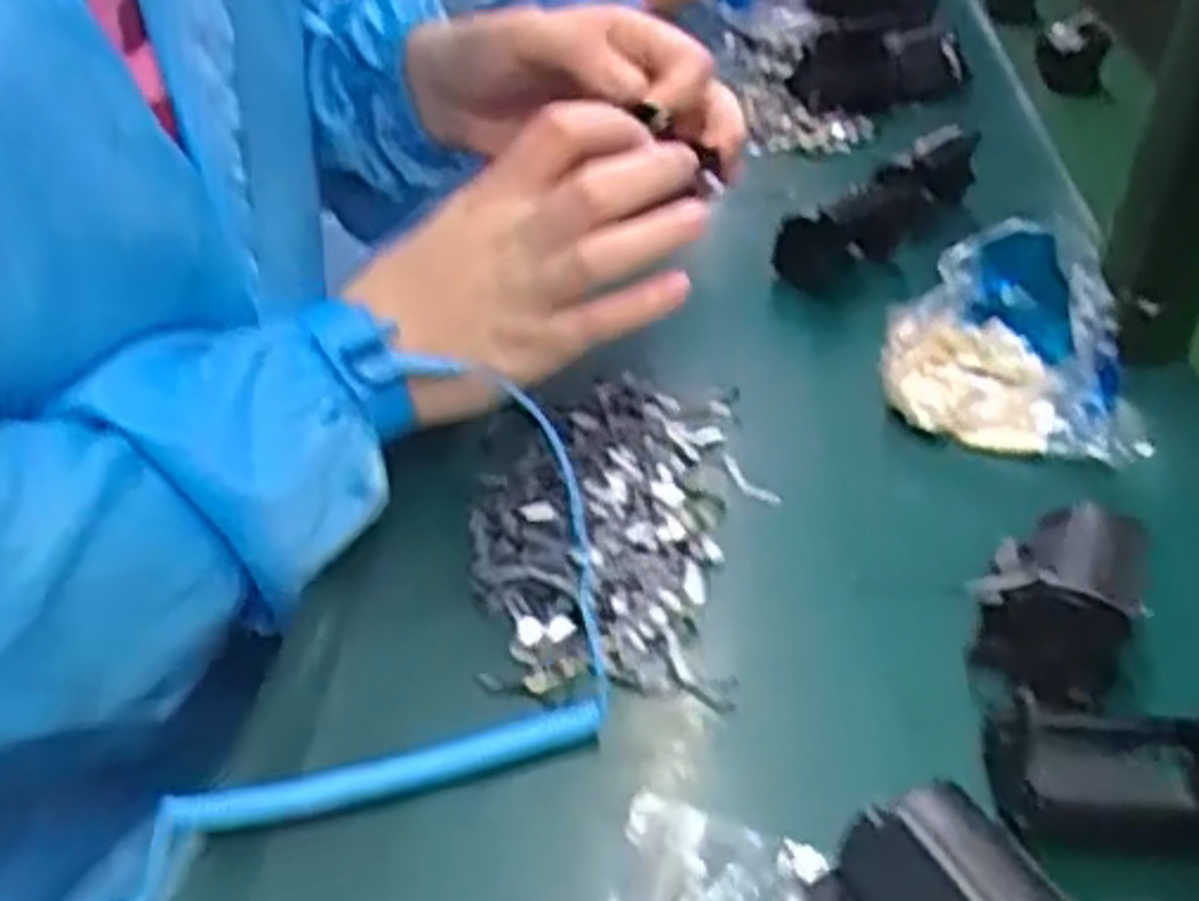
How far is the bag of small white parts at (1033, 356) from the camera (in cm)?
58.7
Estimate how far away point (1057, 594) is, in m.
0.427
